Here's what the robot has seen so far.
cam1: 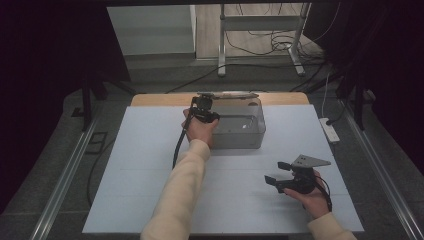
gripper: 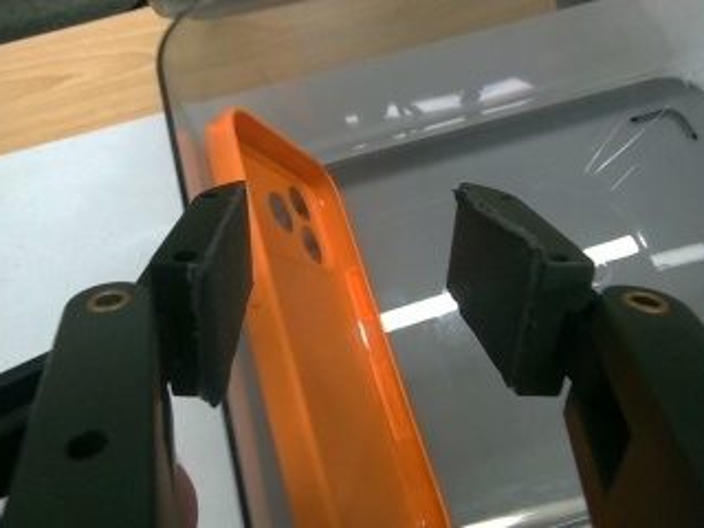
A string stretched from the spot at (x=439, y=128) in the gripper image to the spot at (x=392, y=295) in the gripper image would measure 8.4 centimeters.
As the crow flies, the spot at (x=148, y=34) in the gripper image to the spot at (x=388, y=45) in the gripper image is 14.6 centimeters.
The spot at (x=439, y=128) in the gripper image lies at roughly 22.6 centimeters from the camera.
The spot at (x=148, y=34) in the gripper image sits 27.6 centimeters from the camera.
